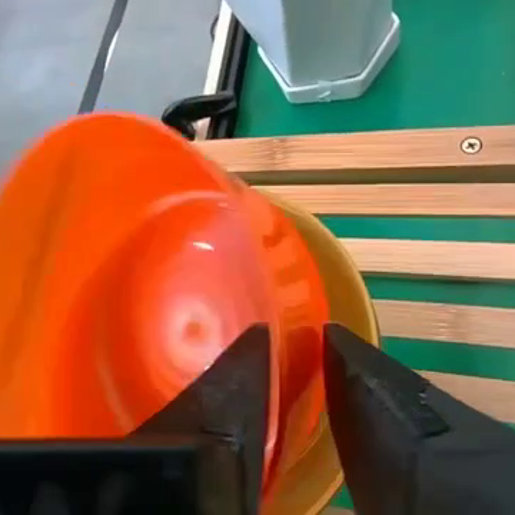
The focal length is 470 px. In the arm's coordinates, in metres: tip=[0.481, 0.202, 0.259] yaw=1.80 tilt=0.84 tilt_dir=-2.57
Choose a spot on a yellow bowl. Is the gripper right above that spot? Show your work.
Yellow bowl: pixel (309, 481)
Spot straight below the gripper: (297, 343)
Error right in the image ~ -0.003 m
Error up in the image ~ -0.030 m
Image right, in the arm's axes = (cos(yaw), sin(yaw)) = (cos(1.80), sin(1.80)) = (-0.227, 0.974)
Image up, in the arm's axes = (-sin(yaw), cos(yaw)) = (-0.974, -0.227)
Move = error right * image right + error up * image up = -0.003 * (-0.227, 0.974) + (-0.030) * (-0.974, -0.227) = (0.030, 0.004) m
Target = tip + move = (0.481, 0.202) + (0.030, 0.004) = (0.511, 0.206) m
Length of the move = sqrt(0.030**2 + 0.004**2) = 0.030 m
Lined up (within 0.02 m)? 0.030 >= 0.02, so no
